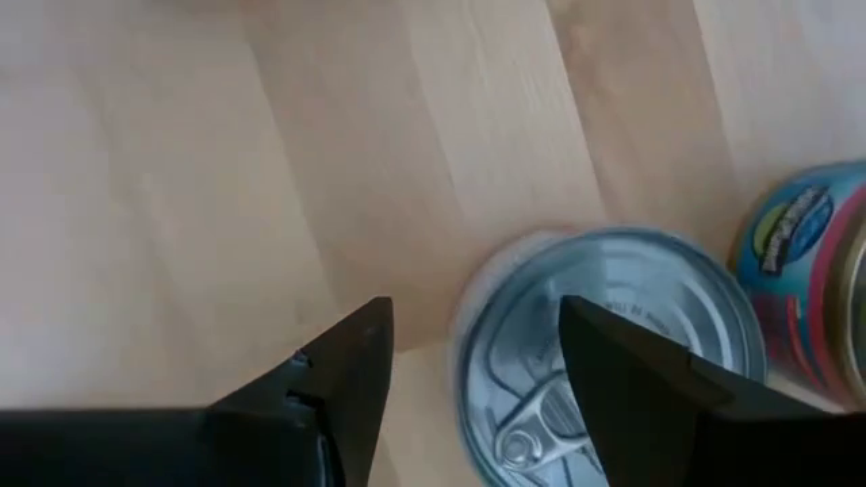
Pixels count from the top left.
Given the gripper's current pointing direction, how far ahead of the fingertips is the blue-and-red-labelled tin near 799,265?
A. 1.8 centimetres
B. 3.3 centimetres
A
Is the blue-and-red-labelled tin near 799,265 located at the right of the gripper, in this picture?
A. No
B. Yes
B
